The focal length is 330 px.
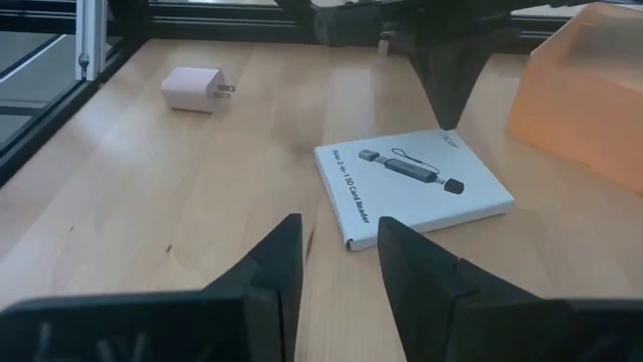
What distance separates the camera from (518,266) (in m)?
0.198

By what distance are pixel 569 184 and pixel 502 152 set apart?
51mm

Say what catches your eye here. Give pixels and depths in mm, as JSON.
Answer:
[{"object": "pink block", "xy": [194, 89], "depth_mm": 285}]

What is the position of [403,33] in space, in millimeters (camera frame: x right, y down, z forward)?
(53, -94, 209)

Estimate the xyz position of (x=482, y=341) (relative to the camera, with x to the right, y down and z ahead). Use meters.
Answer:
(0.027, 0.026, 0.053)

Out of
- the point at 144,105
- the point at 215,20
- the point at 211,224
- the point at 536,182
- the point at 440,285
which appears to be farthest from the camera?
the point at 215,20

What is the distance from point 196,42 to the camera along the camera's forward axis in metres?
0.405

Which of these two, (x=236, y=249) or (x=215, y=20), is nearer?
(x=236, y=249)

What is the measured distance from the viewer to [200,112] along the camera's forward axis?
0.993 feet

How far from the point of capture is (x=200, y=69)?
30.1 centimetres

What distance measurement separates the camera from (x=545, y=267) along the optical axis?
19.8cm

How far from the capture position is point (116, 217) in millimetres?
219

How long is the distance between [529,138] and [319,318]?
0.231 m

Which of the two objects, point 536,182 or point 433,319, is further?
point 536,182

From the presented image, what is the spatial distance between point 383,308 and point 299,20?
33.9 centimetres

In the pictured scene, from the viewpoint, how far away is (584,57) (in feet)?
1.161

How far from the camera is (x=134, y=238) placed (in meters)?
0.207

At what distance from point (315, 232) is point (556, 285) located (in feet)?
0.476
